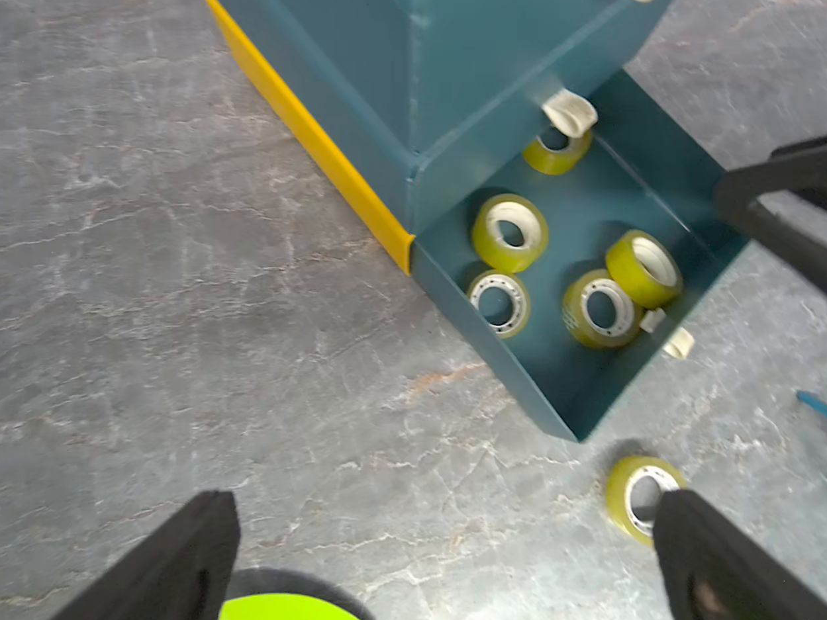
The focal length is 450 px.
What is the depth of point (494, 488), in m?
0.275
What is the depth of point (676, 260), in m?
0.325
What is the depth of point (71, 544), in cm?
25.2
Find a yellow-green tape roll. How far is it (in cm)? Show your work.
Pixel: (602, 337)
Endpoints: (574, 337), (624, 290)
Apparent size = sqrt((624 - 574)^2 + (337 - 290)^2) = 69 px
Real size ≈ 4.5 cm
Depth = focal length * real size / apparent size = 450 * 4.5 / 69 = 29.3 cm
